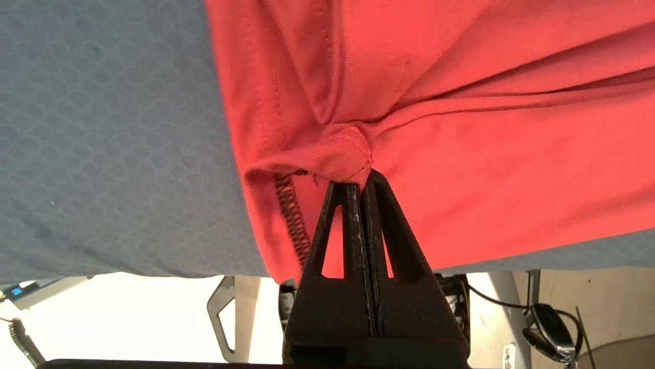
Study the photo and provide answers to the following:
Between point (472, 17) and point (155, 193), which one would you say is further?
point (155, 193)

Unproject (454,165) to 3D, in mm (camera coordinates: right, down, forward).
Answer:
(53, -10, 138)

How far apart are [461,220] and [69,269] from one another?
0.715 ft

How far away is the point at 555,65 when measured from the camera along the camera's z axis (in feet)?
0.39

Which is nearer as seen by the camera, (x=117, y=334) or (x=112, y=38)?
(x=112, y=38)

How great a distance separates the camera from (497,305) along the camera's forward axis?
550 millimetres

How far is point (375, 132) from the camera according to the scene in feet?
0.41

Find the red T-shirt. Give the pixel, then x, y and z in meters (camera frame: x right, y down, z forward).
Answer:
(461, 128), at (0.053, -0.024, 0.130)

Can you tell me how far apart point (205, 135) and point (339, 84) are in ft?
0.21

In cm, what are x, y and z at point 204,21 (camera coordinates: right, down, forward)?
(-4.5, -6.1, 12.2)

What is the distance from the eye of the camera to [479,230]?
15.6 cm

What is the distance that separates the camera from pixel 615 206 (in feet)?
0.49

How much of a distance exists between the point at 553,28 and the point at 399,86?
2.12 inches

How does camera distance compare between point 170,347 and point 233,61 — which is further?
point 170,347

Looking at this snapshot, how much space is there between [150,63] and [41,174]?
0.07 meters

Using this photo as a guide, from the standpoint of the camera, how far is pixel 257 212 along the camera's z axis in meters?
0.14

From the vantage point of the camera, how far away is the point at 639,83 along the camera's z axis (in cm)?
12.7

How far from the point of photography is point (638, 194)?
0.15 m
